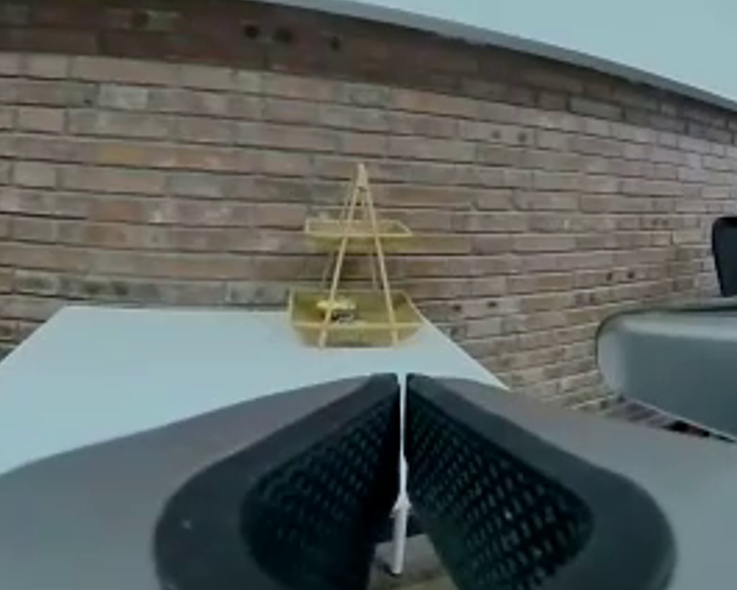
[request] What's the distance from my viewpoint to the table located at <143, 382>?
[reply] 626 mm.
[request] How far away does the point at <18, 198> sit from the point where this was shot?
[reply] 746 mm.
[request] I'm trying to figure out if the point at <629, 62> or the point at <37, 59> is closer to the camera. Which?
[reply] The point at <37, 59>.
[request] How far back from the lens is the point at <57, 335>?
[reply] 707 mm.
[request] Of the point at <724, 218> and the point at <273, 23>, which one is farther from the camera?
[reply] The point at <724, 218>.
